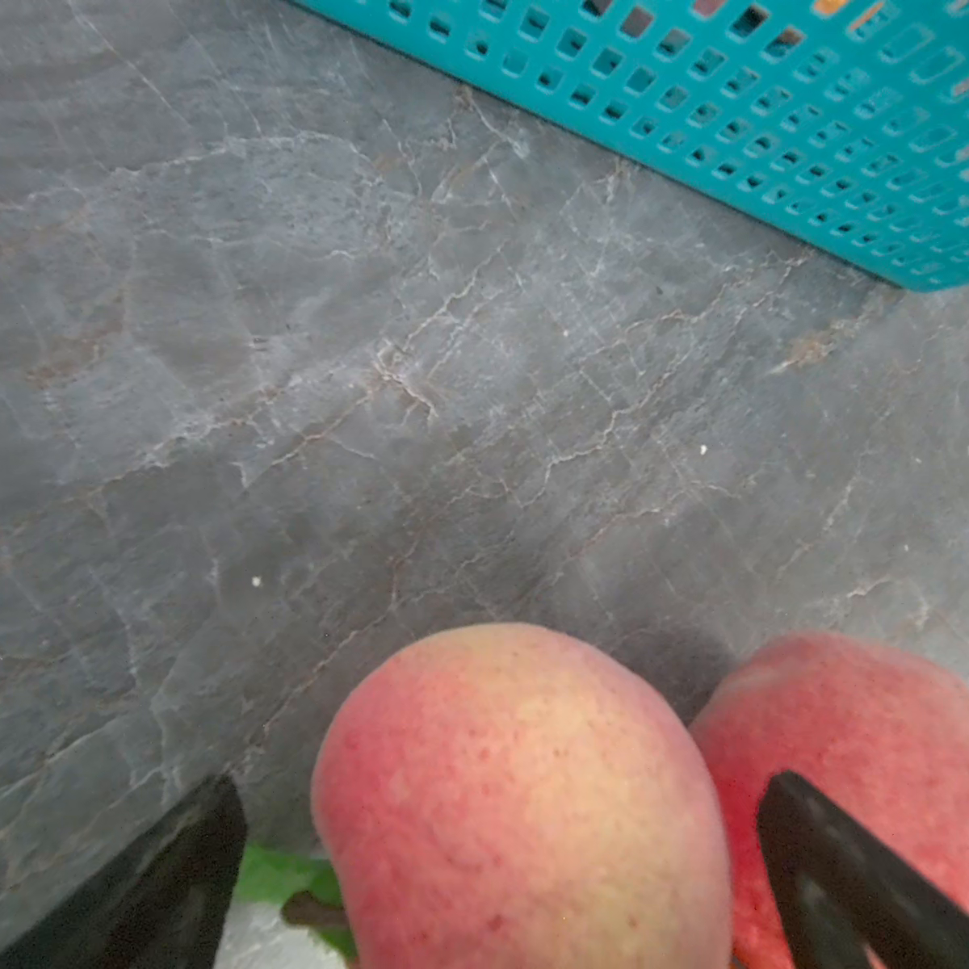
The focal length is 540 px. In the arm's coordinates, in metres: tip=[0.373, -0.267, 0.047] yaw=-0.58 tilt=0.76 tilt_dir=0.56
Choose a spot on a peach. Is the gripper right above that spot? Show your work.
Peach: pixel (517, 805)
Going straight down, the gripper lands at: (500, 796)
Gap right in the image ≈ -0.006 m (as if seen from straight overhead; perspective puts the point's pixel right of the landing spot)
Gap up in the image ≈ 0.006 m
Image right, in the arm's axes = (cos(yaw), sin(yaw)) = (cos(-0.58), sin(-0.58)) = (0.836, -0.548)
Image up, in the arm's axes = (-sin(yaw), cos(yaw)) = (0.548, 0.836)
Move = gap right * image right + gap up * image up = -0.006 * (0.836, -0.548) + 0.006 * (0.548, 0.836) = (-0.002, 0.008) m
Target = tip + move = (0.373, -0.267) + (-0.002, 0.008) = (0.371, -0.259) m
Distance to move = sqrt((-0.002)^2 + 0.008^2) = 0.008 m
Lined up (within 0.02 m)? 0.008 < 0.02, so yes
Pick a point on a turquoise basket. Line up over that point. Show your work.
Turquoise basket: pixel (958, 139)
Going straight down, the gripper lands at: (500, 796)
Gap right in the image ≈ 0.120 m
Gap up in the image ≈ 0.145 m
Image right, in the arm's axes = (cos(yaw), sin(yaw)) = (cos(-0.58), sin(-0.58)) = (0.836, -0.548)
Image up, in the arm's axes = (-sin(yaw), cos(yaw)) = (0.548, 0.836)
Move = gap right * image right + gap up * image up = 0.120 * (0.836, -0.548) + 0.145 * (0.548, 0.836) = (0.180, 0.055) m
Target = tip + move = (0.373, -0.267) + (0.180, 0.055) = (0.553, -0.212) m
Distance to move = sqrt(0.180^2 + 0.055^2) = 0.188 m
Lined up to begin with (within 0.02 m)? 0.188 >= 0.02, so no
